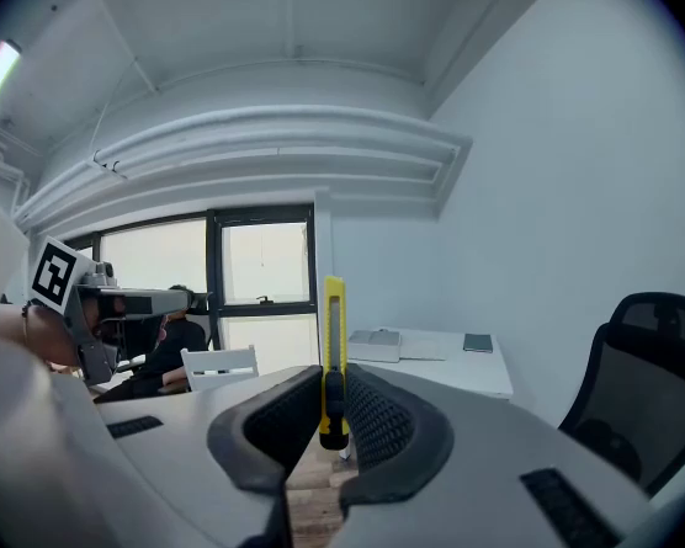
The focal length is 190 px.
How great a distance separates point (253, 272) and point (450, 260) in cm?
162.4

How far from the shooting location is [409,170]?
140.4 cm

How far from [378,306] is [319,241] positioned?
64.5cm

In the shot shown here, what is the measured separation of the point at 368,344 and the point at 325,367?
0.787 metres

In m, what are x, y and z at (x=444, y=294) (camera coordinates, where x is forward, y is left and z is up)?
(1.447, -0.850, -0.176)

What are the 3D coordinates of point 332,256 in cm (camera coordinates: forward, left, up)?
(128.6, 7.3, 12.0)

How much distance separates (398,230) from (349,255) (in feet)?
1.464

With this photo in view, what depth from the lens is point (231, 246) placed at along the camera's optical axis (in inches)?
57.65

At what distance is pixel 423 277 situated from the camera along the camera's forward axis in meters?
1.442

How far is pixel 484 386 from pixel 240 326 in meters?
1.705

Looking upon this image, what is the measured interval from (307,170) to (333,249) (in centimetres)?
64.5

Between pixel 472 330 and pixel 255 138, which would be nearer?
pixel 255 138

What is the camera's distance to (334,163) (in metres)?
1.300

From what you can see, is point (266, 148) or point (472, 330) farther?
point (472, 330)

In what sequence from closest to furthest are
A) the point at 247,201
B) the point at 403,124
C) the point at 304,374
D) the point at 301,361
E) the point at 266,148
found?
the point at 304,374 → the point at 403,124 → the point at 266,148 → the point at 247,201 → the point at 301,361

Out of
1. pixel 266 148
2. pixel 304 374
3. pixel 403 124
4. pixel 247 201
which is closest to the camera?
pixel 304 374

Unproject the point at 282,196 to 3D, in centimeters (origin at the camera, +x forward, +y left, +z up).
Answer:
(131.9, 45.4, 59.3)

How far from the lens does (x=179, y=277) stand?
4.523 ft

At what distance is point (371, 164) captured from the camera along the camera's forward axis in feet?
4.373

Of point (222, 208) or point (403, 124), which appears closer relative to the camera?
point (403, 124)

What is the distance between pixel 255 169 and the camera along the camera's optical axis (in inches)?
48.09

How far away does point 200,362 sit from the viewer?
0.712m

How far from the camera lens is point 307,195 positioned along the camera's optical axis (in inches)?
52.20
